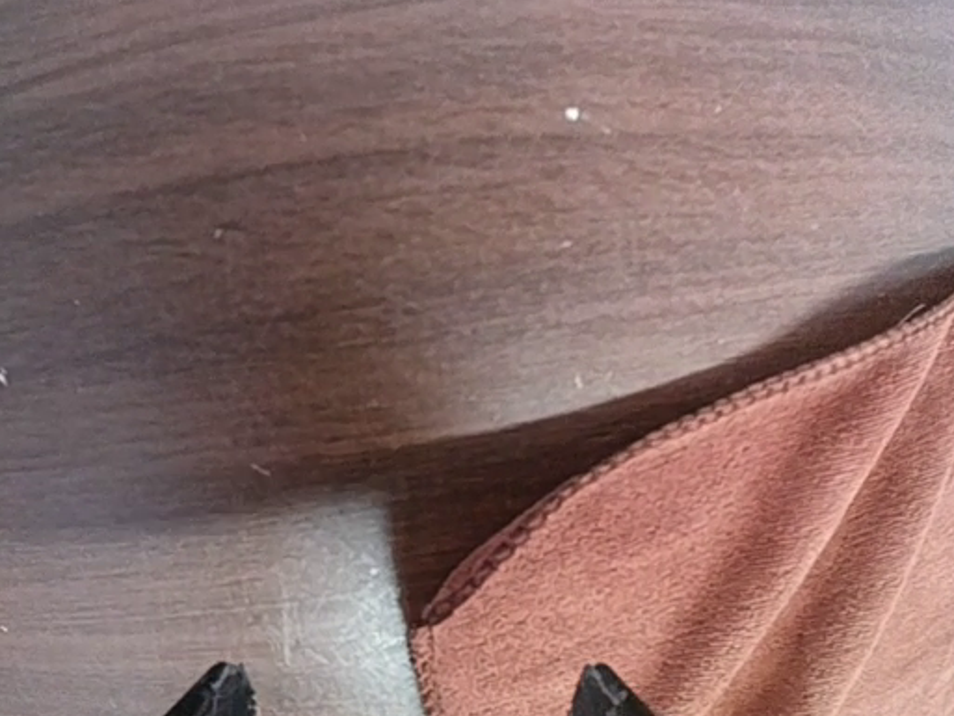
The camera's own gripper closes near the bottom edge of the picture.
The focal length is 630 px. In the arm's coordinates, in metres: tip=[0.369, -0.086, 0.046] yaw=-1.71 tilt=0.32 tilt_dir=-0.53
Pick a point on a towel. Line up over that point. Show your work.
Towel: at (768, 562)
Where the gripper would land: (386, 595)
Gap right in the image ≈ 0.096 m
Gap up in the image ≈ 0.000 m
Image right, in the arm's axes = (cos(yaw), sin(yaw)) = (cos(-1.71), sin(-1.71)) = (-0.139, -0.990)
Image up, in the arm's axes = (-sin(yaw), cos(yaw)) = (0.990, -0.139)
Move = gap right × image right + gap up × image up = 0.096 × (-0.139, -0.990) + 0.000 × (0.990, -0.139) = (-0.013, -0.095) m
Goal = tip + move = (0.369, -0.086) + (-0.013, -0.095) = (0.356, -0.181) m
Distance to move = √((-0.013)² + (-0.095)²) = 0.096 m
Already lined up (within 0.02 m)? 0.096 ≥ 0.02, so no
